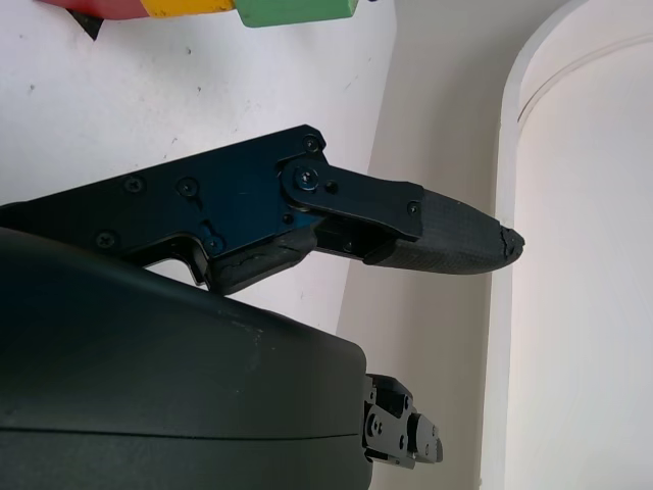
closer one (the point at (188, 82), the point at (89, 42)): point at (89, 42)
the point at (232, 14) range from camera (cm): 30.6
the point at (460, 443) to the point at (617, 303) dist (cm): 33.3
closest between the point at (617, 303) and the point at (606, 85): point at (617, 303)
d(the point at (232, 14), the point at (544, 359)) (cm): 59.2
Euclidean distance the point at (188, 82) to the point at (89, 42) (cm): 7.4
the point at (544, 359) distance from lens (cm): 58.9
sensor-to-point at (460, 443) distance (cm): 51.4
